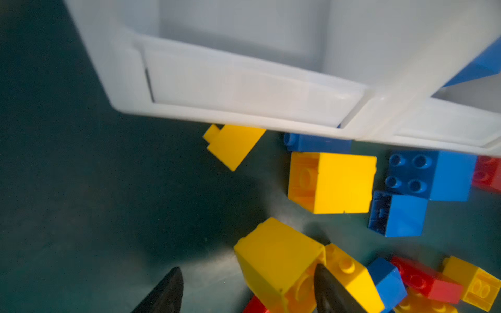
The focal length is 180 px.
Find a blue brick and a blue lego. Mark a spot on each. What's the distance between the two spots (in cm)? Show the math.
Blue brick: pixel (300, 142), depth ≈ 10.6 cm
Blue lego: pixel (432, 175), depth ≈ 11.6 cm
Difference in the image plane ≈ 9.3 cm
Depth difference = 11.6 - 10.6 = 1.0 cm
Total distance = sqrt(difference in the image plane^2 + depth difference^2) = sqrt(9.3^2 + 1.0^2) = 9.4 cm
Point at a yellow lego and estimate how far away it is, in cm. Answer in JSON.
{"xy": [331, 179], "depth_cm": 9.8}
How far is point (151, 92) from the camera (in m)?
0.06
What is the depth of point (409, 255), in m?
0.17
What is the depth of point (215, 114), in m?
0.08
